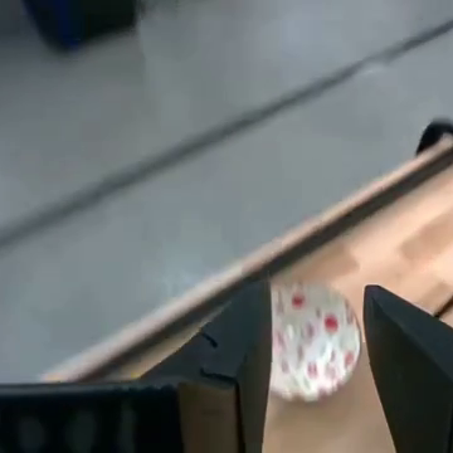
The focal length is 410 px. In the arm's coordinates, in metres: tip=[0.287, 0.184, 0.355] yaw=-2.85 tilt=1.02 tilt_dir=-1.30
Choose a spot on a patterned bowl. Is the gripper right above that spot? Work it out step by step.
Patterned bowl: pixel (316, 327)
Where the gripper would land: below the picture
Error right in the picture ≈ 0.036 m
Error up in the picture ≈ 0.152 m
Picture right, in the arm's axes = (cos(yaw), sin(yaw)) = (cos(-2.85), sin(-2.85)) = (-0.958, -0.287)
Picture up, in the arm's axes = (-sin(yaw), cos(yaw)) = (0.287, -0.958)
Move = error right · picture right + error up · picture up = 0.036 · (-0.958, -0.287) + 0.152 · (0.287, -0.958) = (0.009, -0.156) m
Target = tip + move = (0.287, 0.184) + (0.009, -0.156) = (0.296, 0.028) m
Length of the move = √(0.009² + (-0.156)²) = 0.156 m
Lined up (within 0.02 m)? 0.156 ≥ 0.02, so no
